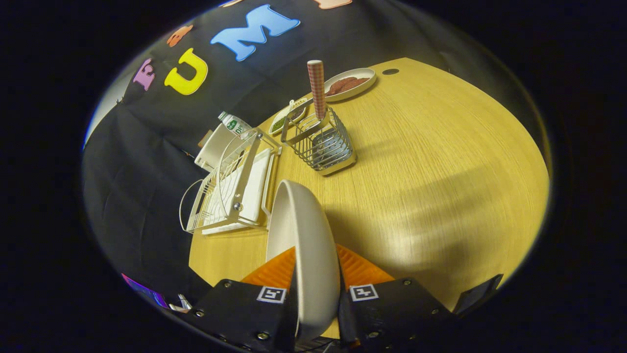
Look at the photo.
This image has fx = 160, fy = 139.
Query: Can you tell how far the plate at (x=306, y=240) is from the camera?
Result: 3.4 inches
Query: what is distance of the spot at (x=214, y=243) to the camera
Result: 14.7 inches
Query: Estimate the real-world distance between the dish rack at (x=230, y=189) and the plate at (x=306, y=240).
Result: 18.7 inches
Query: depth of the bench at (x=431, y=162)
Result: 6.5 inches
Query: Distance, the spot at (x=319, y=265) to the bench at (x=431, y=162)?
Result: 7.3 inches
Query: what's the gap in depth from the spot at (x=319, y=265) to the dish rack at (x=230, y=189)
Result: 15.4 inches
